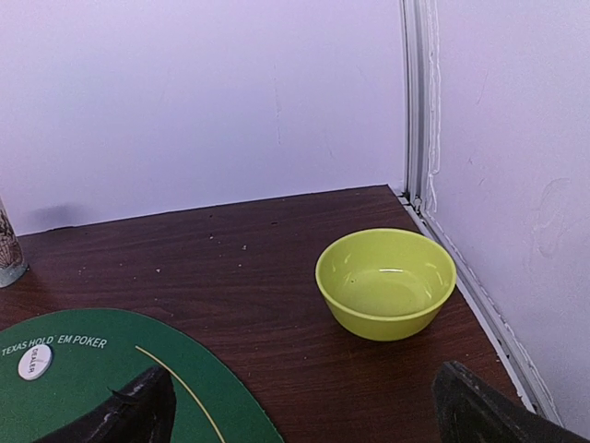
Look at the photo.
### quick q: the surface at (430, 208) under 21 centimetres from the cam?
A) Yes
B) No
B)

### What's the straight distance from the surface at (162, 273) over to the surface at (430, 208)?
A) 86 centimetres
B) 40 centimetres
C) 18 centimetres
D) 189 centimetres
B)

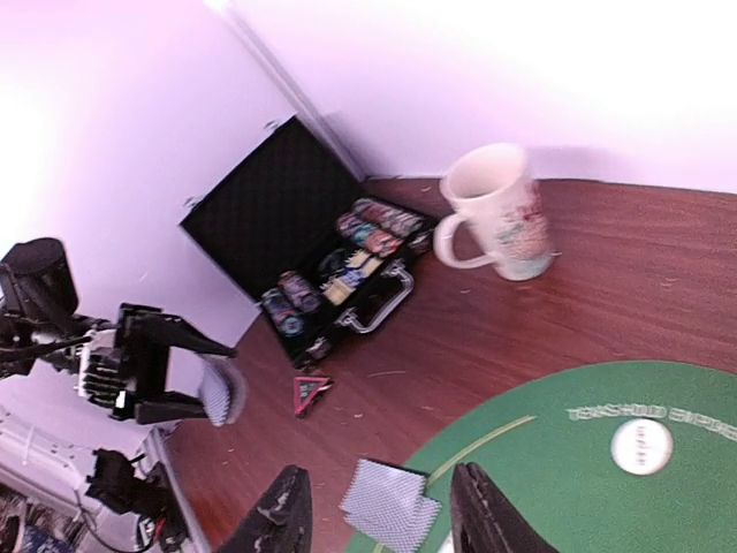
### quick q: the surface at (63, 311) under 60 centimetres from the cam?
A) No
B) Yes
B)

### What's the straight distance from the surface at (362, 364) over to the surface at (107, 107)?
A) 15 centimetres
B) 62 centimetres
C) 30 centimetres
B)

